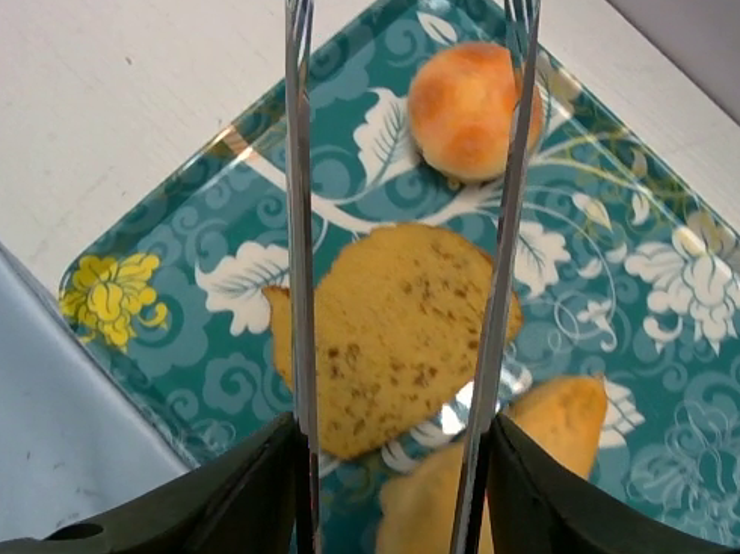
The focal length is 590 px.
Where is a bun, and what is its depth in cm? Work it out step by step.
Position in the image: (464, 94)
Edge pixels: (448, 175), (474, 42)
Size in pixels = sqrt((474 - 448)^2 + (175 - 42)^2) = 136 px
Actual size ≈ 6.3 cm
Depth = focal length * actual size / size in pixels = 590 * 6.3 / 136 = 27.3 cm
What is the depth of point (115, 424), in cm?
27.4
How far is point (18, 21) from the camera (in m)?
0.31
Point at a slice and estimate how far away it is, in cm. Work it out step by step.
Position in the image: (403, 295)
Edge pixels: (401, 224), (407, 429)
Size in pixels = sqrt((407 - 401)^2 + (429 - 224)^2) = 205 px
Actual size ≈ 9.4 cm
Depth = focal length * actual size / size in pixels = 590 * 9.4 / 205 = 27.1 cm
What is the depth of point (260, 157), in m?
0.30
